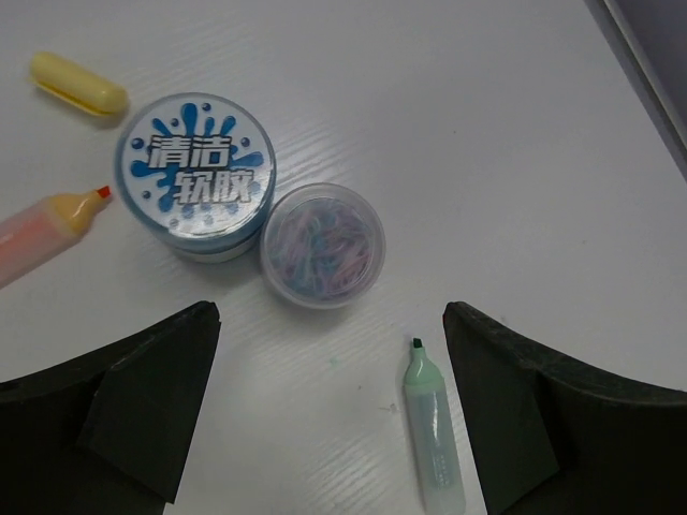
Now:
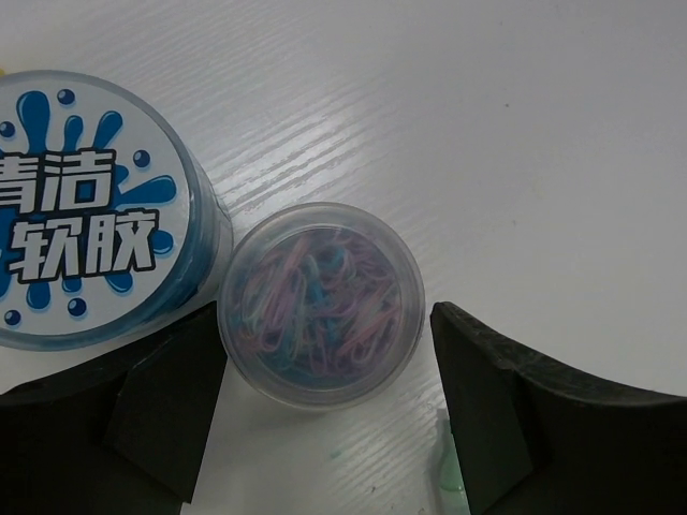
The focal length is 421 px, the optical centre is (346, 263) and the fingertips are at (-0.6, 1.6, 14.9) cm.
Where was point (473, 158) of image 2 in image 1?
[429, 166]
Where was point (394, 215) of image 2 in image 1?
[370, 197]
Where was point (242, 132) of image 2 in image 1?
[277, 139]
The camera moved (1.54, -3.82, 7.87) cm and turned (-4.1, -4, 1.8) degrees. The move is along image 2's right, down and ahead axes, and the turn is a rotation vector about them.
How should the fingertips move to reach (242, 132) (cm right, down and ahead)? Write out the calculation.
Match in image 1: (277, 139)
Lens distortion: small
Without the rotation = (277, 139) rotated by (4.1, 4, -1.8) degrees = (301, 109)
Shift in x = 301 - 242 = 59 px
Pixels from centre = 301 - 346 = -45 px
Depth = (focal length * move right - pixels from centre * move ahead) / shift = (421 * 1.54 - (-45) * 7.87) / 59 = (648.34 - (-354.15)) / 59 = 1002.49 / 59 = 17.0 cm
Right of the camera = (x - centre x) * depth / focal length = (242 - 346) * 17.0 / 421 = -4.2 cm
Down from the camera = (y - centre y) * depth / focal length = (132 - 263) * 17.0 / 421 = -5.3 cm
Offset = (right, down, depth) - fingertips = (-4.2, -5.3, 17.0) - (-0.6, 1.6, 14.9) = (-3.6, -6.9, 2.1) cm
Between the fingers? no
